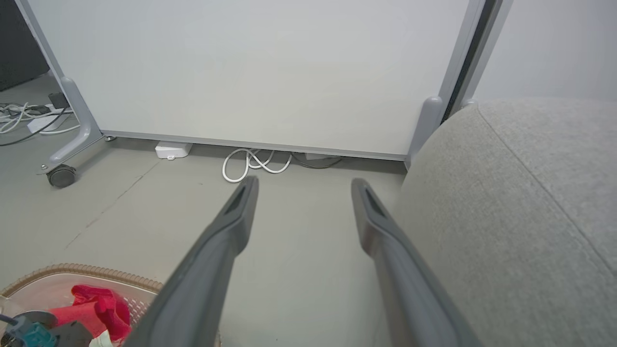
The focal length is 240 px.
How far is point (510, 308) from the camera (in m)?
0.13
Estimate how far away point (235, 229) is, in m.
0.08
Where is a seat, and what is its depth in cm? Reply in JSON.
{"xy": [506, 217], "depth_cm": 15.6}
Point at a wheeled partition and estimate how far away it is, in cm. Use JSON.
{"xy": [241, 72], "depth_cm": 54.5}
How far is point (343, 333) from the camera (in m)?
0.37
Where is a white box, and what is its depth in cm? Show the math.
Location: (172, 150)
Edges: (154, 149), (188, 152)
Size in pixels = √((188 - 154)² + (152 - 149)²) = 34 px
Real size ≈ 9.9 cm
Depth = focal length × real size / size in pixels = 240 × 9.9 / 34 = 69.9 cm
